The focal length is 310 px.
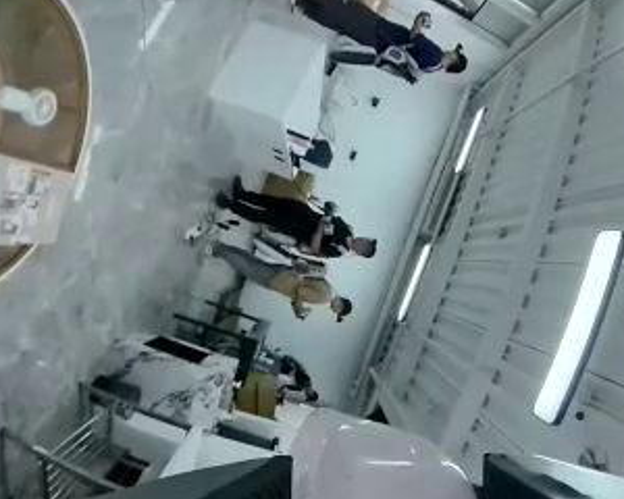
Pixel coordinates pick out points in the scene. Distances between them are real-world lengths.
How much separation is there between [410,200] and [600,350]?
4.175 metres

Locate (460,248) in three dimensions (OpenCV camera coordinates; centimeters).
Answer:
(207.1, -6.1, 411.2)

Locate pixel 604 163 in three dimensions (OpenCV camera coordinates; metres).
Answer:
(2.310, -0.834, 1.884)

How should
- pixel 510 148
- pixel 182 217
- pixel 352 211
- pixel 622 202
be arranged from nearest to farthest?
pixel 622 202 < pixel 182 217 < pixel 510 148 < pixel 352 211

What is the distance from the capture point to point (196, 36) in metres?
1.738

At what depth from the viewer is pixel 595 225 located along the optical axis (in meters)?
1.782

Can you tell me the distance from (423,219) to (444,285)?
1294 mm

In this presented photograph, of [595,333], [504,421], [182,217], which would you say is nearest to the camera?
[595,333]

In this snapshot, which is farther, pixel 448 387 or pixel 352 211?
pixel 352 211

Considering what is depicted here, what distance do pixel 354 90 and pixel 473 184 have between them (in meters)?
2.702

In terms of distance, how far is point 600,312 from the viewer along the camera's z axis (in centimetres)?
121.3

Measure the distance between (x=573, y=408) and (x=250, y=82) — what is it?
311.2cm

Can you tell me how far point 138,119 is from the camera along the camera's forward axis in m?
1.619

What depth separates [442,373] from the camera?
10.643 ft

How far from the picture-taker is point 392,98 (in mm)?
5357

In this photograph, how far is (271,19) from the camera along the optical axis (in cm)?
257.4

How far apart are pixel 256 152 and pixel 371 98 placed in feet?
10.636

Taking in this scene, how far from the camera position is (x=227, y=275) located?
459.9 cm

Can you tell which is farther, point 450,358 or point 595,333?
point 450,358

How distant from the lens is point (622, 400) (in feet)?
3.433

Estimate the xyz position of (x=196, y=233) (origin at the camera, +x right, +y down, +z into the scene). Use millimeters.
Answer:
(-1085, -160, 3030)

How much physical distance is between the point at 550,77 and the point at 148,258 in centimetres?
487.0

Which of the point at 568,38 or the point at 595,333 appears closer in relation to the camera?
the point at 595,333
